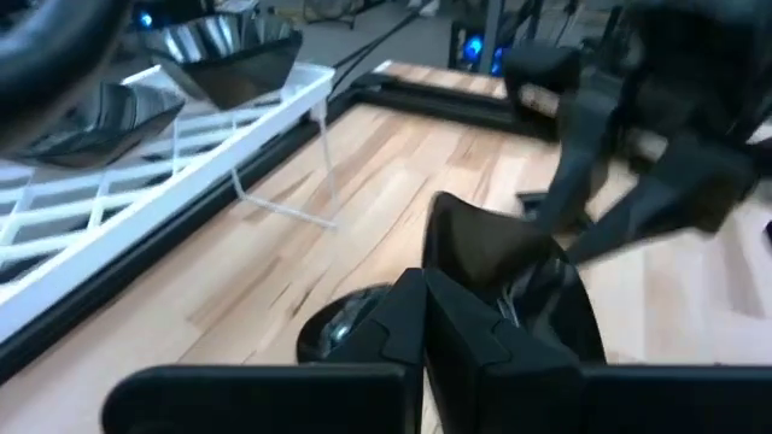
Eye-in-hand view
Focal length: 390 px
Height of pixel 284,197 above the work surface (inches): 0.0
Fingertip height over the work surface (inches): 7.0
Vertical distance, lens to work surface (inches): 10.4
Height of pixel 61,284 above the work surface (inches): 5.7
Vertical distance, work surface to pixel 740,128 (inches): 7.2
